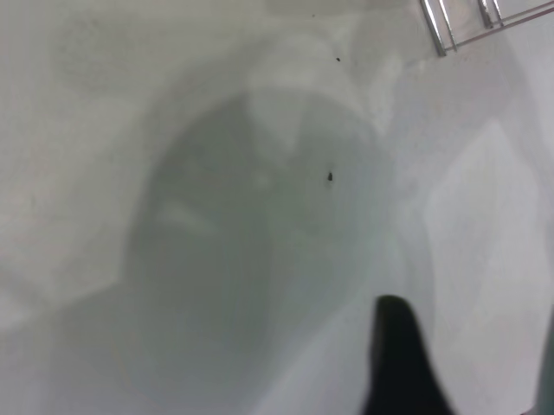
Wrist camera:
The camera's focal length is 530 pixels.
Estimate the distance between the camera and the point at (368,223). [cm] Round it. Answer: roughly 29 centimeters
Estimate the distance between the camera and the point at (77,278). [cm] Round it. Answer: roughly 18 centimeters
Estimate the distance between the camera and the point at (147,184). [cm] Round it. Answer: roughly 20 centimeters
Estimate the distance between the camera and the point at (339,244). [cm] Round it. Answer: roughly 27 centimeters
